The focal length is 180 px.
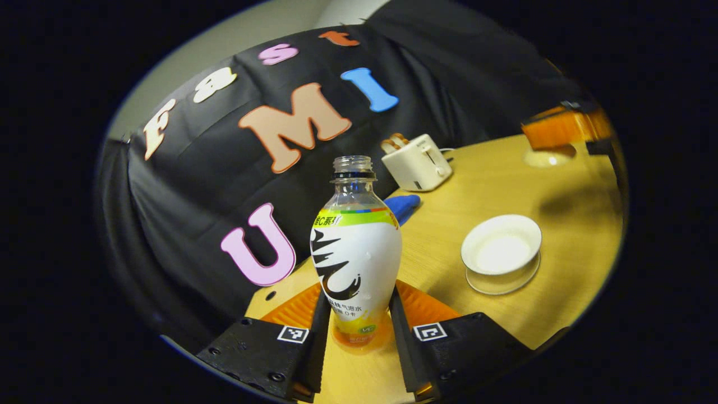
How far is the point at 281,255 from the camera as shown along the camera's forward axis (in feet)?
1.95

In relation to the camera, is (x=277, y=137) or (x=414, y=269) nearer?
(x=414, y=269)

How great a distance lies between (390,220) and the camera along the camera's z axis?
100mm

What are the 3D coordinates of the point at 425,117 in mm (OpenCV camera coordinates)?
(305, -456, 680)

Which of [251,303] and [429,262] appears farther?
[251,303]

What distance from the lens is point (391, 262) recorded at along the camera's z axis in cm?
9.7

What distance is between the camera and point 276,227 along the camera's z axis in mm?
591

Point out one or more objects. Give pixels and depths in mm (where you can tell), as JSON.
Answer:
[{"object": "light wooden tabletop", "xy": [493, 185], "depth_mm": 298}, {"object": "open white porcelain teacup", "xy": [501, 247]}]

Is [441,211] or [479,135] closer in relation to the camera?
[441,211]

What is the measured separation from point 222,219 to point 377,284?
0.68 metres

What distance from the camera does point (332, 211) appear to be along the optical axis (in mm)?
99

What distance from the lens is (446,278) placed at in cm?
19.3

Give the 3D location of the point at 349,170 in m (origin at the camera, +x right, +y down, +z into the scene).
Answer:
(-0.005, -0.024, 0.103)

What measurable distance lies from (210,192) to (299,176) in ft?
1.20

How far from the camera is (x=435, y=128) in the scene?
69.9 centimetres

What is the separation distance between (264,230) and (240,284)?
0.30 meters

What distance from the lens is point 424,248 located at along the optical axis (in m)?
0.29

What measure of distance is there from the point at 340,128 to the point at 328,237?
24.62 inches
